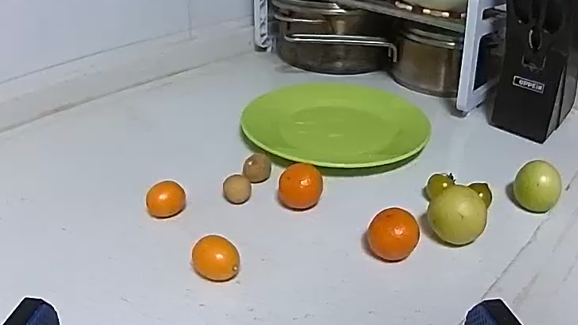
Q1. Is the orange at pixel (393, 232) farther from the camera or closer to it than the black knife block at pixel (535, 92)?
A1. closer

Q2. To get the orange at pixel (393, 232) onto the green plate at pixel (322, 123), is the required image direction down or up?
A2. up

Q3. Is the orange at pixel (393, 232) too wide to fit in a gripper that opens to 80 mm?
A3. no

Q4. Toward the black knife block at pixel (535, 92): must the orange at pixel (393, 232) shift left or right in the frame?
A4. right

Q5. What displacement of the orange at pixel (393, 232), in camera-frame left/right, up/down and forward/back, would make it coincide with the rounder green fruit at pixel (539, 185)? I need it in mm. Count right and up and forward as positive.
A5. +160, +32, +44

